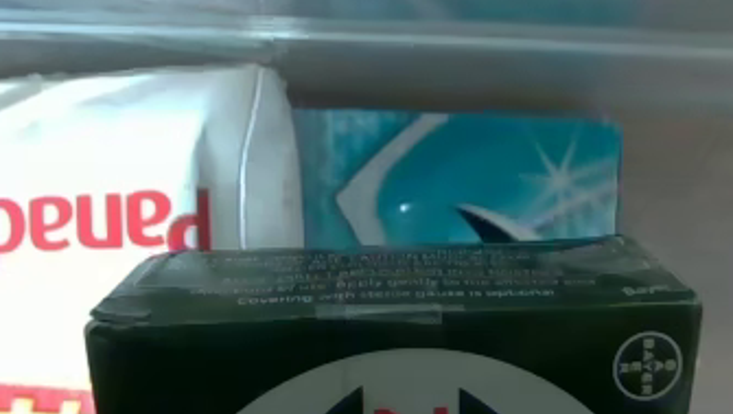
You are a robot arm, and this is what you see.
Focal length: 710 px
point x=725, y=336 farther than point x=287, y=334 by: 8.5 centimetres.
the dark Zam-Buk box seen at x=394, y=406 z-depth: 7.1 centimetres.
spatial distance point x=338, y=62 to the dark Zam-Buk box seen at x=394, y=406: 10.4 centimetres.
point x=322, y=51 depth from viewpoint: 16.1 centimetres.
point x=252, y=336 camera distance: 7.0 centimetres.
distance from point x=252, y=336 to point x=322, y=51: 10.3 centimetres.
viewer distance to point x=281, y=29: 16.2 centimetres.
